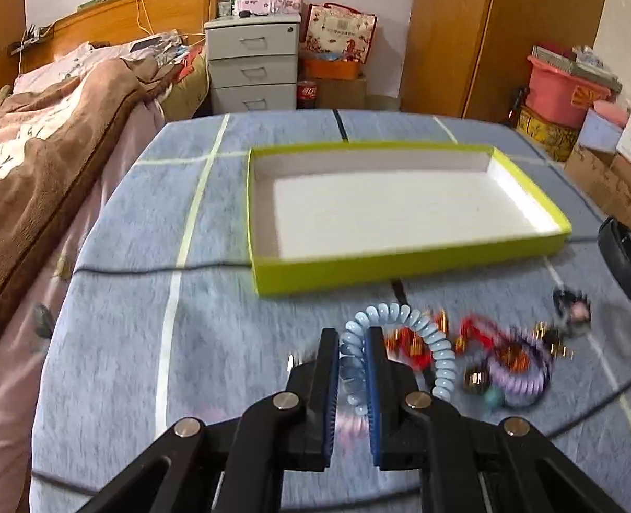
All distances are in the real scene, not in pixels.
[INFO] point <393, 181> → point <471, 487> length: 11.6 inches.
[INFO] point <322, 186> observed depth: 11.7 inches.
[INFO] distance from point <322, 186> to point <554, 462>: 11.0 inches.
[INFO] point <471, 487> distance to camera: 1.7 inches.
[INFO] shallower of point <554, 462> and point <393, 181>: Point <554, 462>.
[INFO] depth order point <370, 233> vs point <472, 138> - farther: Point <472, 138>.
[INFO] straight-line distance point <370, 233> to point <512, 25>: 43.4 inches.
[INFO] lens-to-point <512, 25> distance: 29.0 inches.
